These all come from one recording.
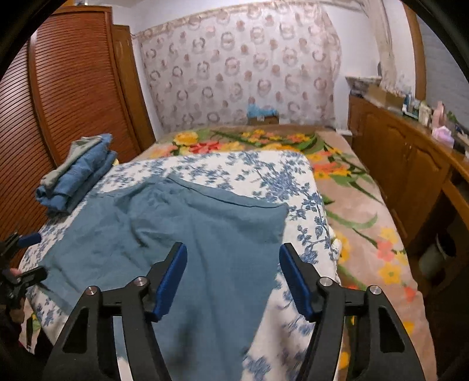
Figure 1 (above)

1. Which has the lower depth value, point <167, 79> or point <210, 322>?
Point <210, 322>.
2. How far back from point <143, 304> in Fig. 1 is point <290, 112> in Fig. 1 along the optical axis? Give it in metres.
Approximately 1.65 m.
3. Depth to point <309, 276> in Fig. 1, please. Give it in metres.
Approximately 0.08 m.
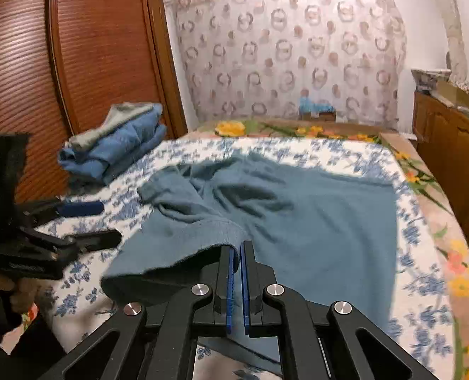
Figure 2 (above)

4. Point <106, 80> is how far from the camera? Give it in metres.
Approximately 0.86 m.
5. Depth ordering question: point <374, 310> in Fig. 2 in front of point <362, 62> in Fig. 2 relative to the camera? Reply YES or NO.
YES.
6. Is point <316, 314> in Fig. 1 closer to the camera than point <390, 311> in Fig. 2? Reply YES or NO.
YES.
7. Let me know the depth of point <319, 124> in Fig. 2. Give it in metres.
Approximately 1.37 m.
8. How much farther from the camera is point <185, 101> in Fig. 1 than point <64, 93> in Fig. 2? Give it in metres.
1.15 m.
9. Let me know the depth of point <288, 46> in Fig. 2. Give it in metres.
Approximately 1.61 m.
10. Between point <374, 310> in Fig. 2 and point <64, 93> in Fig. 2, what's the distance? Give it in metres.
Approximately 1.12 m.
